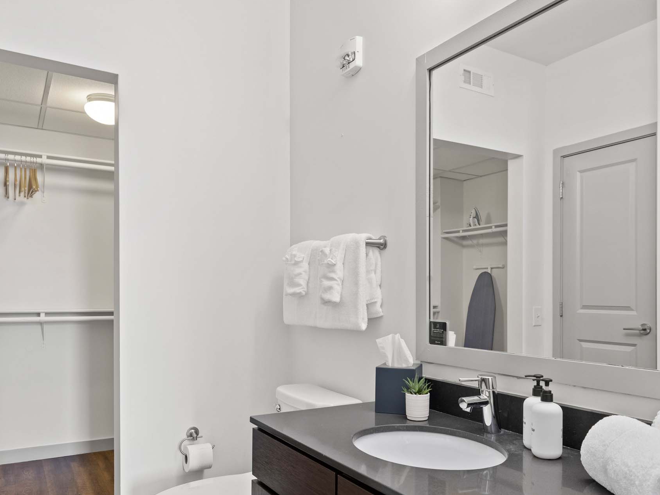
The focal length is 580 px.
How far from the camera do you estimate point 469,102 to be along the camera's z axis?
1.71 metres

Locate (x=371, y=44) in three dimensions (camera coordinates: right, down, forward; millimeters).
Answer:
(157, -748, 2184)

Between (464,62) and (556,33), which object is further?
(464,62)

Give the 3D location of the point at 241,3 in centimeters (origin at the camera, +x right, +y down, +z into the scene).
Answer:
(-40, -110, 270)

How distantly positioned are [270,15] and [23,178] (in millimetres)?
2089

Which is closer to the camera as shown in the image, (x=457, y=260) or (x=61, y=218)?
(x=457, y=260)

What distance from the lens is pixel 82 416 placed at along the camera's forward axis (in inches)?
159

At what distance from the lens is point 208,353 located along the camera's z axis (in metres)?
2.52

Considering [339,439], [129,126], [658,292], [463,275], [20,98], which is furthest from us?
[20,98]

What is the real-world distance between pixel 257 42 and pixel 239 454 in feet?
6.14

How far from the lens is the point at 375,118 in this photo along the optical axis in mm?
2139

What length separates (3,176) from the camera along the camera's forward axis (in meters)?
3.80

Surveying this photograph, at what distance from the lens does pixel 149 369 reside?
238cm

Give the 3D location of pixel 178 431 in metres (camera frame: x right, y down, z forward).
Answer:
(-0.63, 0.77, 2.42)

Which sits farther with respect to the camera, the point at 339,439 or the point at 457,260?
the point at 457,260

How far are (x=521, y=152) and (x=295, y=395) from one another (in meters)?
1.26

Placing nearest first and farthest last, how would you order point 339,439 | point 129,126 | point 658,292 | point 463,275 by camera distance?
point 658,292, point 339,439, point 463,275, point 129,126

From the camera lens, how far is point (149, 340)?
2.39 metres

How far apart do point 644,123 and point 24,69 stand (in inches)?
117

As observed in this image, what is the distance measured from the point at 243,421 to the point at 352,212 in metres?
1.08

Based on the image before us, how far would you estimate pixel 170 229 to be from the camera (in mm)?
2466

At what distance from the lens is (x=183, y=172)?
8.23 ft

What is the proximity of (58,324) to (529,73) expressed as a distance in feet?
11.7
